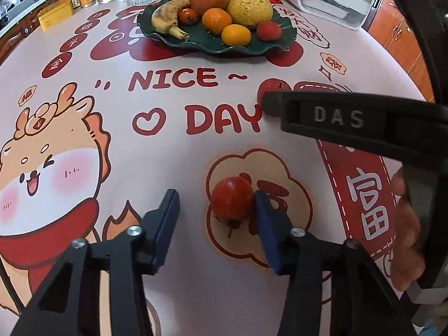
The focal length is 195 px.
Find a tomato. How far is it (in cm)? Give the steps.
Position in the image: (232, 199)
Opposite edges: (230, 176), (233, 221)
Apparent size = sqrt((233 - 230)^2 + (221 - 176)^2) = 45 px
True size: about 2.7 cm
Distance = focal length * true size / apparent size = 195 * 2.7 / 45 = 11.7 cm
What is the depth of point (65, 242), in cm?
9.6
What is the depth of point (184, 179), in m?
0.13
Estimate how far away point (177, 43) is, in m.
0.19
